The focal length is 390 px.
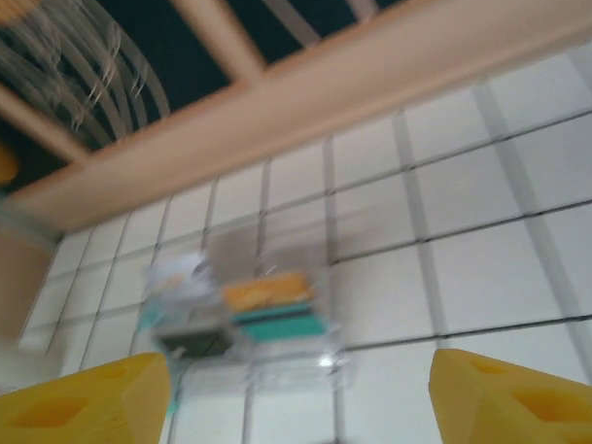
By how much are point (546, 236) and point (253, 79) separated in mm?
388

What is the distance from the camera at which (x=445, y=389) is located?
8.4 centimetres

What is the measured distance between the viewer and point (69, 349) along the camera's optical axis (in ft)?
1.903

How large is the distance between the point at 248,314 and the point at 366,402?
0.132 m

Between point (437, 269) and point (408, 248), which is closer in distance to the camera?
point (437, 269)

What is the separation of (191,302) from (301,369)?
0.131m

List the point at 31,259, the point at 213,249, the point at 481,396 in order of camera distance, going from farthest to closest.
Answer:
the point at 31,259
the point at 213,249
the point at 481,396

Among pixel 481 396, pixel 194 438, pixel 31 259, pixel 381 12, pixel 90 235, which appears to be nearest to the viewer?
pixel 481 396

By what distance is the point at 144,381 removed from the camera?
0.260ft

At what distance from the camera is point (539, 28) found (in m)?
0.451

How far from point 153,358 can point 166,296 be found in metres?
0.342

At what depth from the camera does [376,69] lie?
497 mm

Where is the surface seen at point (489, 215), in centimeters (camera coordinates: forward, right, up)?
(37.3, 18.7, 0.7)

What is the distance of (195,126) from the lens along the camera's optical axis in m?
0.583

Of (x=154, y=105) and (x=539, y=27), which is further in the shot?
(x=154, y=105)

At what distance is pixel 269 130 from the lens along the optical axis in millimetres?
584

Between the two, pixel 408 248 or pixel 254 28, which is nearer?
pixel 408 248

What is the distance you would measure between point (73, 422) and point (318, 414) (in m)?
0.330

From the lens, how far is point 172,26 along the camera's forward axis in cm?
46.2

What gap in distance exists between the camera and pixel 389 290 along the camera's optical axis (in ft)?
1.252

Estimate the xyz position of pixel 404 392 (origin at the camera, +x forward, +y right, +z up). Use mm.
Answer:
(326, 93, -147)

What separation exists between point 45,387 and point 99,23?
0.513 meters

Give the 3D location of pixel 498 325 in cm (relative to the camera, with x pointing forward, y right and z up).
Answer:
(31.9, 16.9, -8.7)
